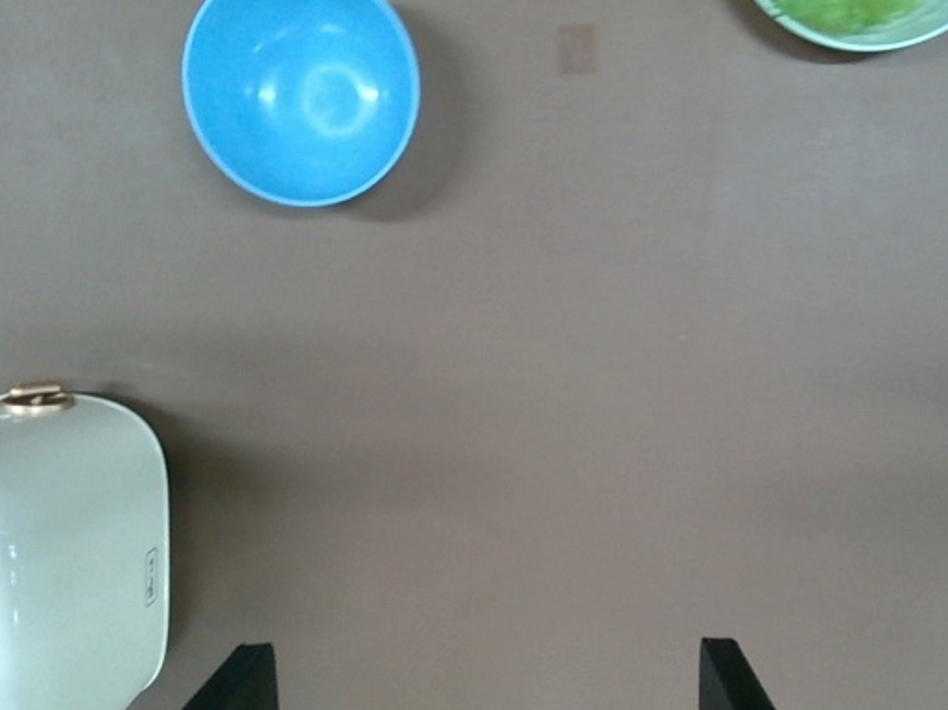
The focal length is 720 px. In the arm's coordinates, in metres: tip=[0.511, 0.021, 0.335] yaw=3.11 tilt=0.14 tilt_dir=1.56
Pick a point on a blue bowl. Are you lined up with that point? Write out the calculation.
Blue bowl: at (303, 82)
Going straight down, the gripper lands at: (520, 362)
Gap right in the image: about -0.134 m
Gap up in the image: about 0.187 m
Image right, in the arm's axes = (cos(yaw), sin(yaw)) = (cos(3.11), sin(3.11)) = (-1.000, 0.032)
Image up, in the arm's axes = (-sin(yaw), cos(yaw)) = (-0.032, -1.000)
Move = gap right * image right + gap up * image up = -0.134 * (-1.000, 0.032) + 0.187 * (-0.032, -1.000) = (0.128, -0.191) m
Goal = tip + move = (0.511, 0.021) + (0.128, -0.191) = (0.639, -0.170) m
Distance to move = sqrt(0.128^2 + (-0.191)^2) = 0.230 m
Lined up (within 0.02 m)? 0.230 >= 0.02, so no
